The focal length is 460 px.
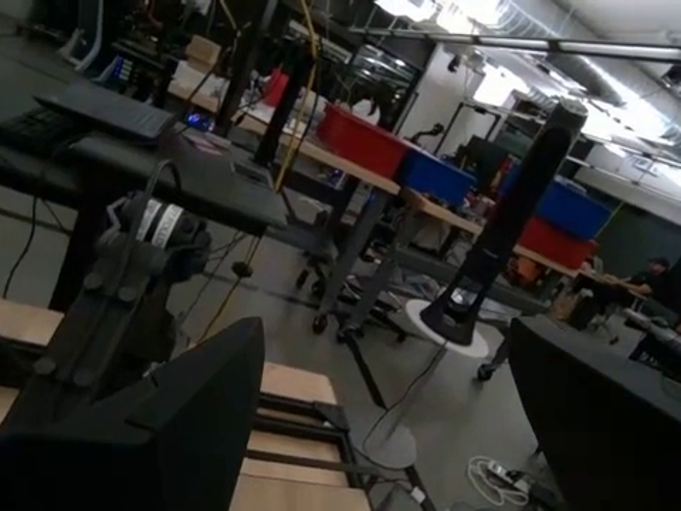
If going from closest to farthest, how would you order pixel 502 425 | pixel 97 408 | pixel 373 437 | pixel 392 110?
pixel 97 408 → pixel 373 437 → pixel 502 425 → pixel 392 110

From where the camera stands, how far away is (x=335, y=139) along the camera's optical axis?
2519mm

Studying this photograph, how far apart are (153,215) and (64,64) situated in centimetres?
409.4

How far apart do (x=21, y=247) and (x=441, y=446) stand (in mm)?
2275

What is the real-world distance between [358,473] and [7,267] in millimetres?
2023

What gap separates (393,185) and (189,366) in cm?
255.3

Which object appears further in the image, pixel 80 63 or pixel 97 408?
pixel 80 63

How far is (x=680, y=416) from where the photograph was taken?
61mm

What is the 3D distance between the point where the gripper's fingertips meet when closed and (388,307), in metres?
3.050

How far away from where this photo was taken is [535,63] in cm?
510.6

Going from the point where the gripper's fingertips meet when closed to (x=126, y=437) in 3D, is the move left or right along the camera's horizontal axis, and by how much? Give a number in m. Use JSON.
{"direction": "left", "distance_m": 0.037}

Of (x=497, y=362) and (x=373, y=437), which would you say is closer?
(x=373, y=437)

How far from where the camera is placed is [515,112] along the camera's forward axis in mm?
5307

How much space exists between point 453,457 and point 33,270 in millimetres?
2169

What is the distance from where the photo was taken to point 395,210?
283.3 centimetres

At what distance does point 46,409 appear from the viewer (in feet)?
0.921

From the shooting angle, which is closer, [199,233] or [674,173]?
[199,233]

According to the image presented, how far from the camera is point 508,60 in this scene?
17.281ft

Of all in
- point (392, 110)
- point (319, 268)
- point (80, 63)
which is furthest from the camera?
point (392, 110)

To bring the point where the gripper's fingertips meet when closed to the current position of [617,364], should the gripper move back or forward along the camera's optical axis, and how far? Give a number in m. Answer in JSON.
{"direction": "back", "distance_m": 0.031}

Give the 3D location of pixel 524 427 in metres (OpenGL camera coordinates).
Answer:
(1.134, -1.063, -2.819)

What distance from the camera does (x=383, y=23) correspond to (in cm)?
541.5

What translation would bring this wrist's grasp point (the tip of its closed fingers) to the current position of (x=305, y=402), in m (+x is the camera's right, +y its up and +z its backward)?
(-0.073, -0.244, -0.717)

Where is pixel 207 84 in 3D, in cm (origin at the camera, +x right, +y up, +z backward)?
(-61.8, 79.8, -215.7)

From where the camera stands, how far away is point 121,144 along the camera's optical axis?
101.4cm

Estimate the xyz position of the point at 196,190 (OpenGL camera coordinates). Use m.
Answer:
(-0.311, 0.139, -1.001)

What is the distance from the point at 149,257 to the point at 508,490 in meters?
2.370
